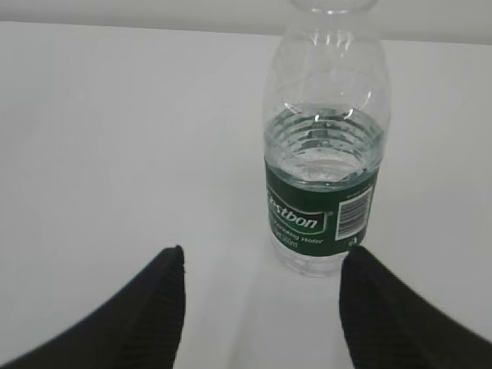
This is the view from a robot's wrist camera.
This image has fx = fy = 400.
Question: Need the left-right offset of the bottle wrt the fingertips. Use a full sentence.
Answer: To line the gripper up with the bottle, it needs to move 0.024 meters to the right.

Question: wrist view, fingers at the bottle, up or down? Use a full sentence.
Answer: In image space, the end effector points at the bottle after moving up.

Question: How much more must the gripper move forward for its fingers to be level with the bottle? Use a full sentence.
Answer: Only counting the approach direction, the bottle is forward of the fingertip plane by 0.059 meters.

